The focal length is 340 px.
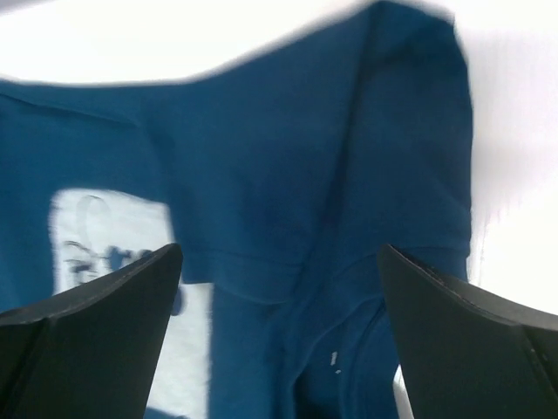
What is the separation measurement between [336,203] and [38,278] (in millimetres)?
315

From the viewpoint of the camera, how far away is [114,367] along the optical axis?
3.64 inches

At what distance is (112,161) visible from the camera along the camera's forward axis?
0.29m

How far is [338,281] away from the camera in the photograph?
0.21 meters

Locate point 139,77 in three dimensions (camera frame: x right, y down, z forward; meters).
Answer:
(-0.112, -0.109, 0.270)

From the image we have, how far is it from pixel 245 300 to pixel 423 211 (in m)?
0.13

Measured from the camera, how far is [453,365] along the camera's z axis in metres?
0.09

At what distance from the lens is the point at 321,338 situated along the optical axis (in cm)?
22.5

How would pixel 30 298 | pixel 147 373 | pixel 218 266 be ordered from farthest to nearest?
1. pixel 30 298
2. pixel 218 266
3. pixel 147 373

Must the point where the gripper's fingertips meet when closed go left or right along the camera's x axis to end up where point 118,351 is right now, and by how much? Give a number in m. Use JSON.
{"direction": "left", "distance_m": 0.044}

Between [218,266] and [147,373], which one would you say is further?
[218,266]

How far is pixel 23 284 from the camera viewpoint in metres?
0.35

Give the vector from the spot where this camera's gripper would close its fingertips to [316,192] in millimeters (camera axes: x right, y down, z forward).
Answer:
(24, -31, 64)

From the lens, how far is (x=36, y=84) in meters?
0.31

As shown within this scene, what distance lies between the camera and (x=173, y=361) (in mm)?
278

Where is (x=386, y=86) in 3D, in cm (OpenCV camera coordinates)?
(6.0, -7.2, 19.1)

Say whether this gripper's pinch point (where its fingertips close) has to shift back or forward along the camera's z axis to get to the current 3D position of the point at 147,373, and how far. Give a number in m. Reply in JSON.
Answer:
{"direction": "back", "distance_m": 0.034}

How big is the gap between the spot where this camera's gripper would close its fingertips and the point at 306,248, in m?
0.07

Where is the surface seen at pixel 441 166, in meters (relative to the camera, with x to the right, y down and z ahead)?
(0.087, -0.026, 0.182)

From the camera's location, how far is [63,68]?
30.8 centimetres

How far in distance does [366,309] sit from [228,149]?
0.452 feet

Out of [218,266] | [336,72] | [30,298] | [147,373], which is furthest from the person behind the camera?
[30,298]

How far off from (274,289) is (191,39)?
19.2cm

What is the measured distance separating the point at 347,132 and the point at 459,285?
0.12 meters

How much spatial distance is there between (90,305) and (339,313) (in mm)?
163
